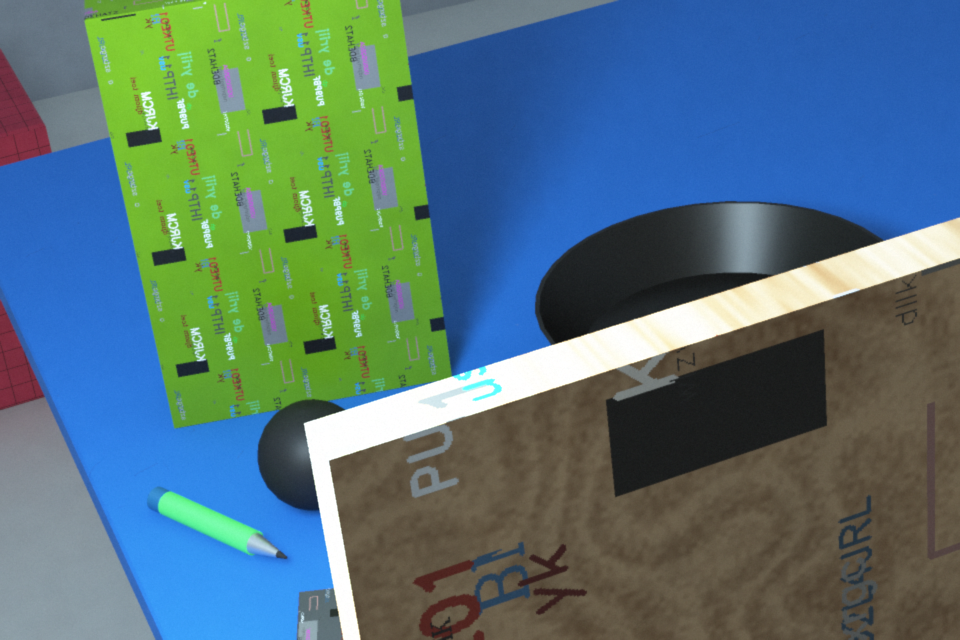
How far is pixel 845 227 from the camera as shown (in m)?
1.45

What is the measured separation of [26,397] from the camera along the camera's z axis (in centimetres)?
302.4

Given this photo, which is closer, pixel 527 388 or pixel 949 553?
pixel 527 388

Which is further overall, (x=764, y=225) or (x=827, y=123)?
(x=827, y=123)

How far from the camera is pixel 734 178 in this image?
1.61 m

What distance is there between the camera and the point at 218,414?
1.40 m

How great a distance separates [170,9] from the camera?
4.131 ft

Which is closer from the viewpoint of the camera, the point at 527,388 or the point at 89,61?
the point at 527,388

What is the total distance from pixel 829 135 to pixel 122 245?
1.785ft

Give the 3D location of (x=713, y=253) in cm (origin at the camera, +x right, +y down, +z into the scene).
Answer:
(16.1, -4.6, 148.8)

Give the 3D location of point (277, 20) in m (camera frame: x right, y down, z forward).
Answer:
(-0.119, -0.176, 1.273)

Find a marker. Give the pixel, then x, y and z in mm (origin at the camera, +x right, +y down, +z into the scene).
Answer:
[211,523], at (-160, 121, 1285)

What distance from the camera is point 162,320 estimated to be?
1.36m

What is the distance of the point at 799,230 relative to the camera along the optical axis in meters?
1.47

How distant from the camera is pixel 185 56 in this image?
1.27 m

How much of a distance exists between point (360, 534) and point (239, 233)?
77.2cm

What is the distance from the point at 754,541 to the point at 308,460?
0.65 metres

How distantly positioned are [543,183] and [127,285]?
0.32 metres
